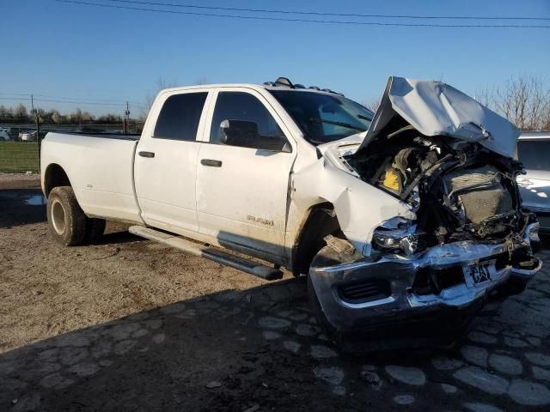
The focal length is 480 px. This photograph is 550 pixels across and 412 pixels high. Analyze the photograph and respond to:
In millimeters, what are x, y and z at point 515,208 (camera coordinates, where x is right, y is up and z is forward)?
(1821, -16, 3641)

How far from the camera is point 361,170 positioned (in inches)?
140

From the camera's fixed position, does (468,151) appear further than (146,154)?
No

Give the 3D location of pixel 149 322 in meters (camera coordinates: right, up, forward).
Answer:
(-1.05, -0.98, 4.04)

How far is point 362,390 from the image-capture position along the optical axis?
302cm

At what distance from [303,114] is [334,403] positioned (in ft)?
8.09

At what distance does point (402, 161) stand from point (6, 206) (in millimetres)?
8646

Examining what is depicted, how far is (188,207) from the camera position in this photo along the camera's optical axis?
4797 mm

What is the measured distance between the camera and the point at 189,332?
3.84 meters

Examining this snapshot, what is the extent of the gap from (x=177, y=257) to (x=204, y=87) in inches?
85.5

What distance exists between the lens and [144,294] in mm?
4684

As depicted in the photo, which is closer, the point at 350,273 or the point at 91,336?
the point at 350,273

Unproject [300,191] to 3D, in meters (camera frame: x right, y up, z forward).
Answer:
(0.20, 0.11, 3.70)

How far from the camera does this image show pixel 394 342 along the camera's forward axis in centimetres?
327

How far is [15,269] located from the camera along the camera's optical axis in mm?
5457

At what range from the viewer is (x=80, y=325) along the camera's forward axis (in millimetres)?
3957

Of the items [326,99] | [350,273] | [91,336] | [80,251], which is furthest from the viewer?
[80,251]

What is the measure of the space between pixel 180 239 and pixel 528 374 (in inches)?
135

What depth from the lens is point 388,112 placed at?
3.41 metres

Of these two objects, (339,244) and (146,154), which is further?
(146,154)

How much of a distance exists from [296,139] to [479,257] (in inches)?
65.5

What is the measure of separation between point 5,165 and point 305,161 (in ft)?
58.0

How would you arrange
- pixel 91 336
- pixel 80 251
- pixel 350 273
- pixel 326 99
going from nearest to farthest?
pixel 350 273, pixel 91 336, pixel 326 99, pixel 80 251
